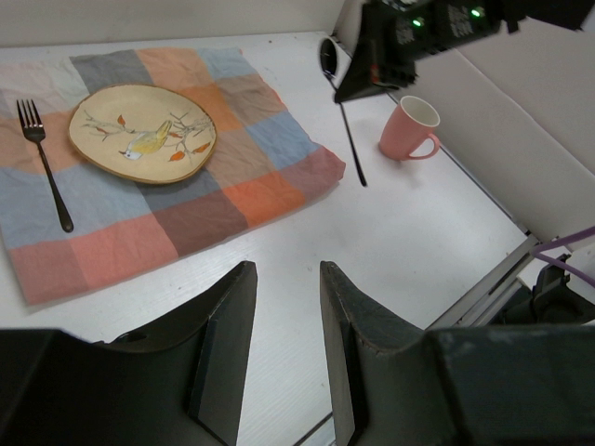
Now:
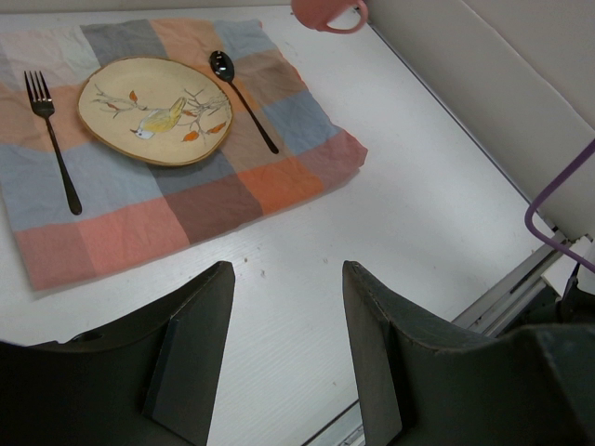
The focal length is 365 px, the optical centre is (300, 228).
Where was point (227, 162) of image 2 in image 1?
[212, 178]
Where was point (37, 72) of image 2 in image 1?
[29, 100]
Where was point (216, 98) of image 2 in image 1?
[200, 120]
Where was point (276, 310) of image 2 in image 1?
[264, 317]
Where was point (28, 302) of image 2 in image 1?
[21, 317]
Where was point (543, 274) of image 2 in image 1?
[518, 275]
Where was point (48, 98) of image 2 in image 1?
[39, 124]
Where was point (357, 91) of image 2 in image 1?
[334, 110]
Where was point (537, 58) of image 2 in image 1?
[499, 75]
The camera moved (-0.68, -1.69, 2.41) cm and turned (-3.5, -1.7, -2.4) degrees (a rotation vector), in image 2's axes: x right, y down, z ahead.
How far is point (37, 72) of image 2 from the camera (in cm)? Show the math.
Same point in image 1: (29, 100)
Lens distortion: small
With the camera's turn undone = (29, 100) rotated by (3.5, 1.7, 2.4) degrees = (45, 66)
Parallax in x = 45 - 37 = 8 px, too small to triangulate
Depth ≈ 46.2 cm
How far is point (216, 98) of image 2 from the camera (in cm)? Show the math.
Same point in image 1: (200, 120)
Lens distortion: small
With the camera's turn undone = (200, 120) rotated by (3.5, 1.7, 2.4) degrees = (215, 92)
Parallax in y = 92 - 98 = -6 px, too small to triangulate
Depth ≈ 54.7 cm
